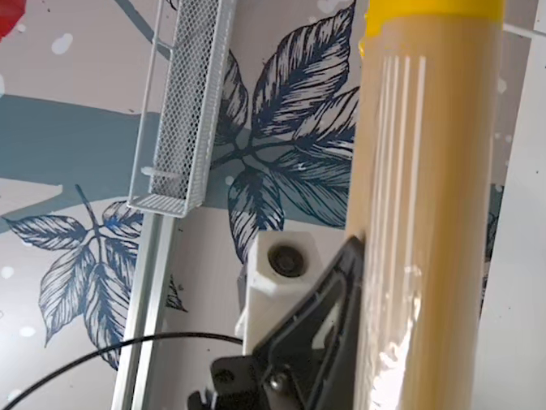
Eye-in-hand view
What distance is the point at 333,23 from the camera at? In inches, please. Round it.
Roughly 25 in.
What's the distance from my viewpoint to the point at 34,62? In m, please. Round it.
Roughly 0.69 m from the viewpoint.
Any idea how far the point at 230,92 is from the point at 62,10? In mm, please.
roughly 179 mm
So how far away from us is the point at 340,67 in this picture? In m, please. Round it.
0.65 m from the camera.
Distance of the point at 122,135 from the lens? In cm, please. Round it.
It's about 68 cm away.
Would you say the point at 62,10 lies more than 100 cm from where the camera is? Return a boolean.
False
